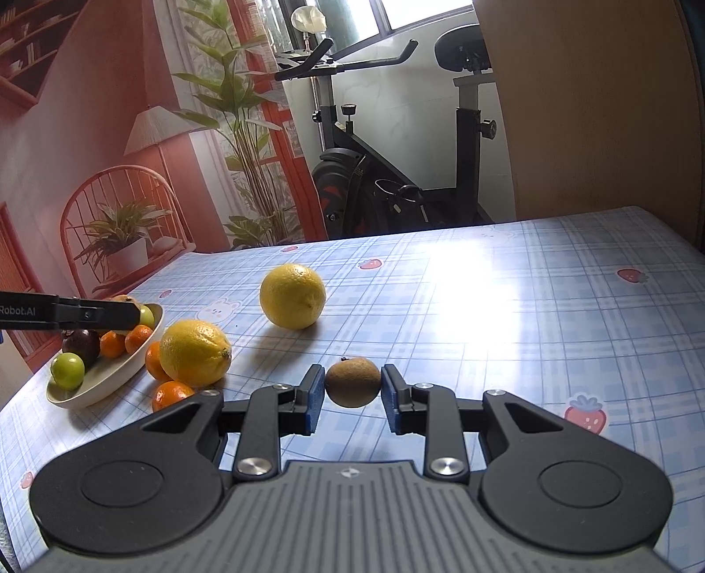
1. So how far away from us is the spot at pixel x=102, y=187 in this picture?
769mm.
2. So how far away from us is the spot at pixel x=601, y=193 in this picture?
354mm.
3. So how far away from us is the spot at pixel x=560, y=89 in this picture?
317mm.
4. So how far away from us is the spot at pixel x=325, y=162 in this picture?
1251mm.
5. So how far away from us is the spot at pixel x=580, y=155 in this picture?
351mm.
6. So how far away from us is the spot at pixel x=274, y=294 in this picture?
271mm.
